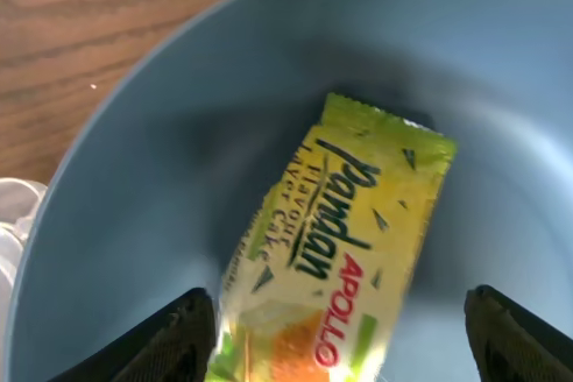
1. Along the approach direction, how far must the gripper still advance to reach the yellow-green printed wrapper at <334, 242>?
About 24 mm along the axis.
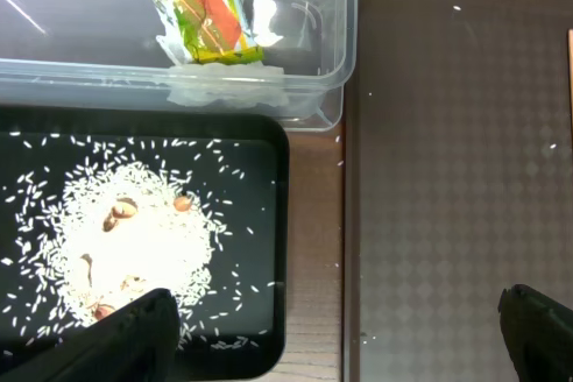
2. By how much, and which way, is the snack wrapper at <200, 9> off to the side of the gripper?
From here, 94 mm to the left.
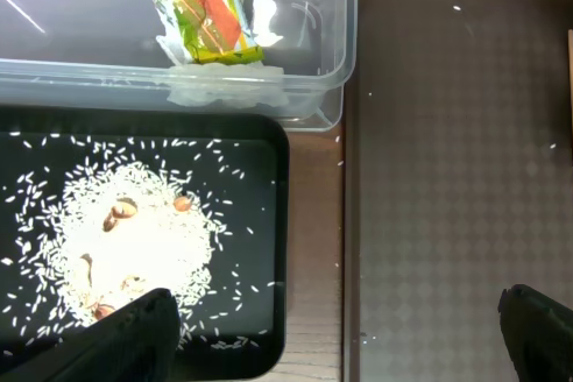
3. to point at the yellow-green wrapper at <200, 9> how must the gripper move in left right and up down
94 mm to the left and 59 mm up should do it.
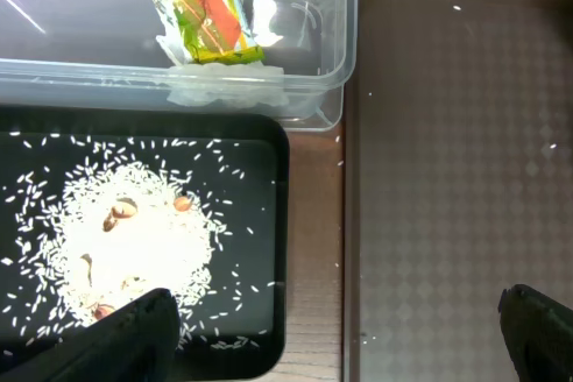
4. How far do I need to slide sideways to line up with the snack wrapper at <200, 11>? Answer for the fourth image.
Looks like 94 mm to the left.
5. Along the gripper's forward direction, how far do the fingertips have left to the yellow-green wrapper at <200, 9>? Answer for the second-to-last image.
About 212 mm, forward only.
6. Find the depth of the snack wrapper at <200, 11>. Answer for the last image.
261 mm or so.
